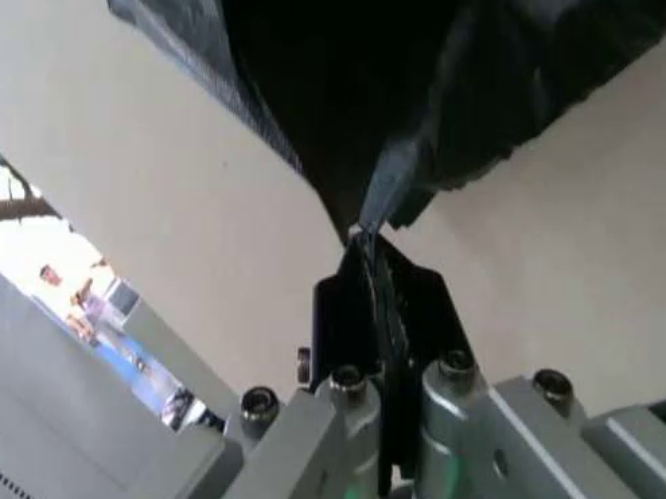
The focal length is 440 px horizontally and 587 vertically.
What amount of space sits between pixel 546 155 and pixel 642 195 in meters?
0.08

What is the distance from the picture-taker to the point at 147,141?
19.42 inches

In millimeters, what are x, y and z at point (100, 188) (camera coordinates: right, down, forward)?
(-301, -59, 555)

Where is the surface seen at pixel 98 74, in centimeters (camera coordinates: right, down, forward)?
(-25.3, -14.1, 46.4)

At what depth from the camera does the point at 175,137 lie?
0.48 m

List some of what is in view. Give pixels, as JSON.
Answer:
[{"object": "garbage bag", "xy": [388, 193]}]

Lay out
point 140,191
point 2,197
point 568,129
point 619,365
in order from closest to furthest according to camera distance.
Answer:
point 568,129 < point 619,365 < point 140,191 < point 2,197

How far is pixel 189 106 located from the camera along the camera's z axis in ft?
1.48

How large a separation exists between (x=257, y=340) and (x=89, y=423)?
0.73 metres

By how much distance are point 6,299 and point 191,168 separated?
0.83 metres

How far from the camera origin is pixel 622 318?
41.5cm

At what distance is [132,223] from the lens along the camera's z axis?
57.1 cm

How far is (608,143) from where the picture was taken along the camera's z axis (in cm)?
34.3

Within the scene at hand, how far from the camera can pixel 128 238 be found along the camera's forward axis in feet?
1.93

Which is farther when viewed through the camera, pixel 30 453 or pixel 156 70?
pixel 30 453

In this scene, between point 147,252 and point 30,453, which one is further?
point 30,453

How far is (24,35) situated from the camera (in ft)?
1.53

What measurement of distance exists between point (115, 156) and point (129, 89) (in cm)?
8.4
